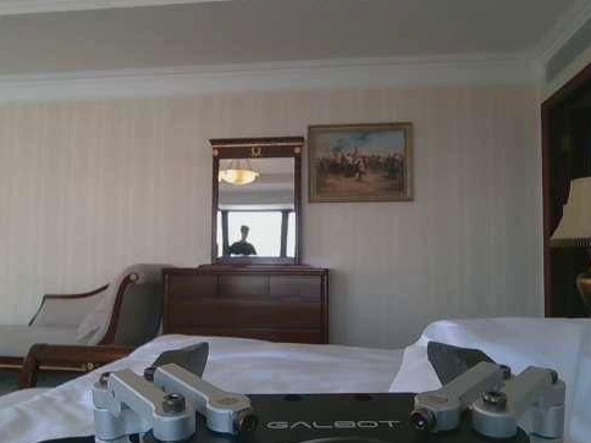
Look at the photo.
depth at the surface at <155, 343> = 167 cm
the surface at <79, 3> camera distance = 299 cm
far object the surface at <194, 170> vs the surface at <210, 16> = the surface at <194, 170>
the surface at <238, 262> camera distance = 371 cm
less depth (the surface at <386, 18> vs the surface at <202, 83>) = the surface at <386, 18>
